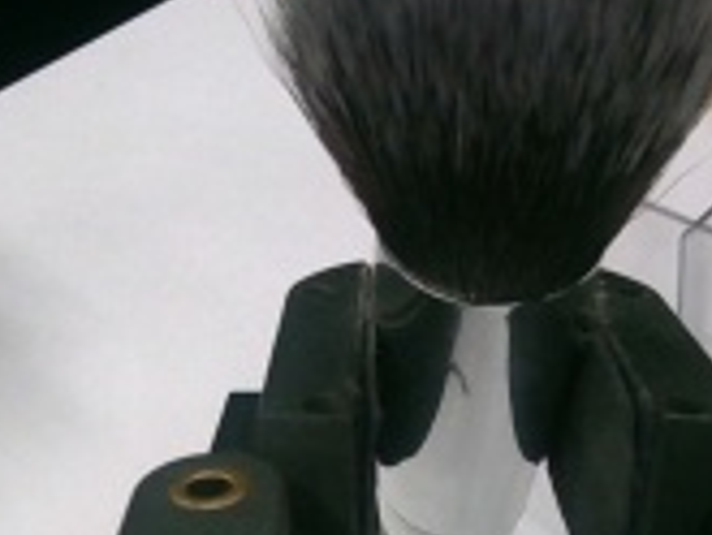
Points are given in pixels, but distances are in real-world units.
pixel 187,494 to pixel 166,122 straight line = 476 mm.
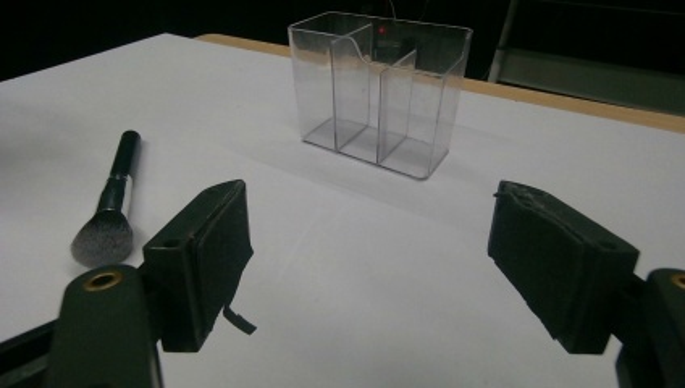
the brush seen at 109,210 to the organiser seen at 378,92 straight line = 197 mm.
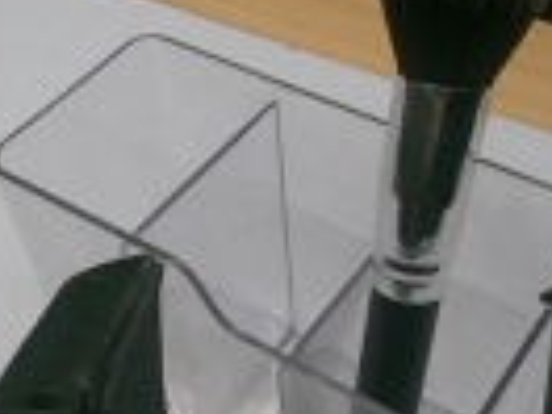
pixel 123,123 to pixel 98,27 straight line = 197 mm.
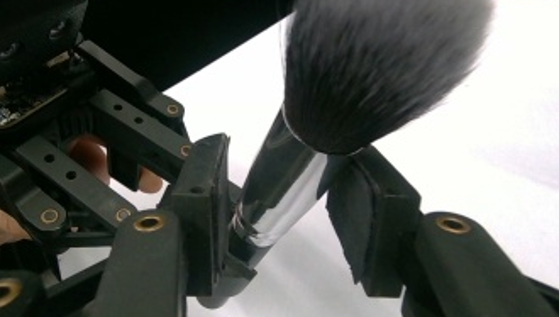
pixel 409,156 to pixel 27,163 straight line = 226 mm.
